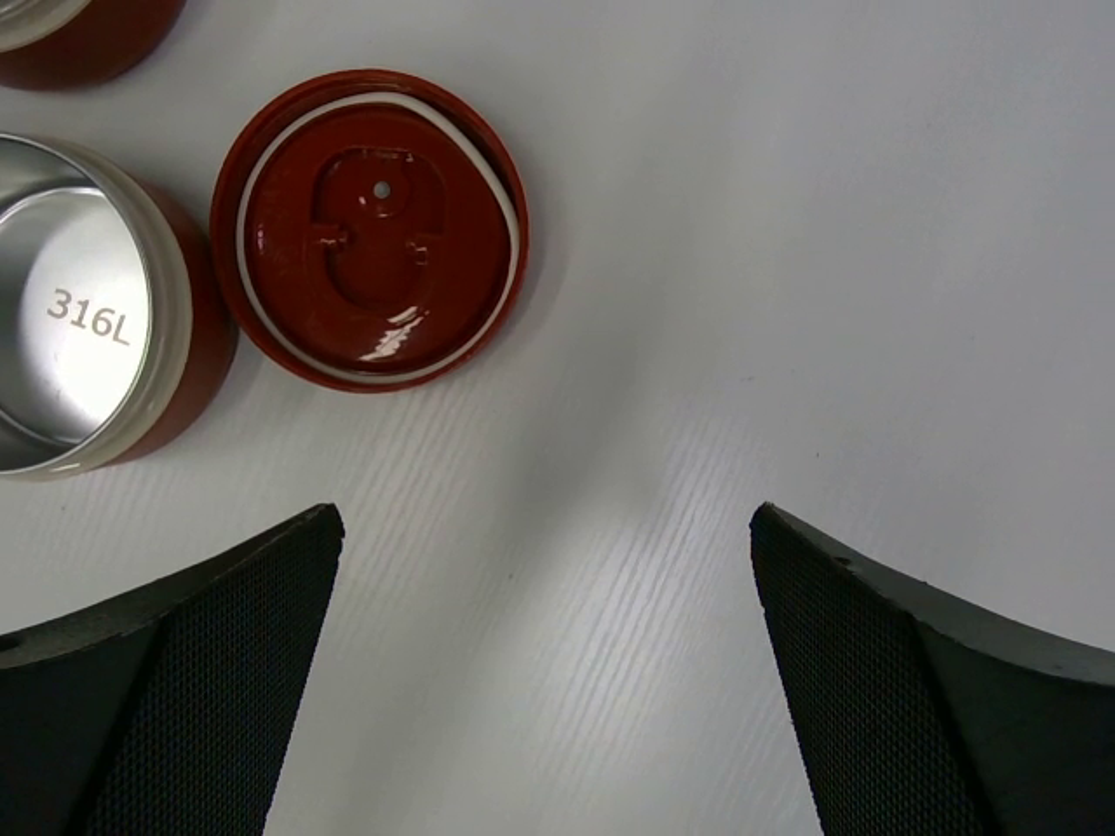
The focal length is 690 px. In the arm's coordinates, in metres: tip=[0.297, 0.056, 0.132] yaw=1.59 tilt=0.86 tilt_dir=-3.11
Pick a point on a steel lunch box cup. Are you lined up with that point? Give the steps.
Steel lunch box cup: at (117, 331)
Spot straight below the gripper: (546, 470)
Offset right in the image: about -0.165 m
Offset up in the image: about 0.052 m
Image right, in the arm's axes = (cos(yaw), sin(yaw)) = (cos(1.59), sin(1.59)) = (-0.019, 1.000)
Image up, in the arm's axes = (-sin(yaw), cos(yaw)) = (-1.000, -0.019)
Move = offset right * image right + offset up * image up = -0.165 * (-0.019, 1.000) + 0.052 * (-1.000, -0.019) = (-0.049, -0.166) m
Target = tip + move = (0.297, 0.056) + (-0.049, -0.166) = (0.248, -0.110) m
Length of the move = sqrt((-0.049)^2 + (-0.166)^2) = 0.173 m
Lined up (within 0.02 m)? 0.173 >= 0.02, so no
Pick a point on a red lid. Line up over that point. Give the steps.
Red lid: at (370, 204)
Spot straight below the gripper: (546, 470)
Offset right in the image: about -0.067 m
Offset up in the image: about 0.100 m
Image right, in the arm's axes = (cos(yaw), sin(yaw)) = (cos(1.59), sin(1.59)) = (-0.019, 1.000)
Image up, in the arm's axes = (-sin(yaw), cos(yaw)) = (-1.000, -0.019)
Move = offset right * image right + offset up * image up = -0.067 * (-0.019, 1.000) + 0.100 * (-1.000, -0.019) = (-0.099, -0.069) m
Target = tip + move = (0.297, 0.056) + (-0.099, -0.069) = (0.198, -0.013) m
Length of the move = sqrt((-0.099)^2 + (-0.069)^2) = 0.121 m
Lined up to begin with (within 0.02 m)? 0.121 >= 0.02, so no
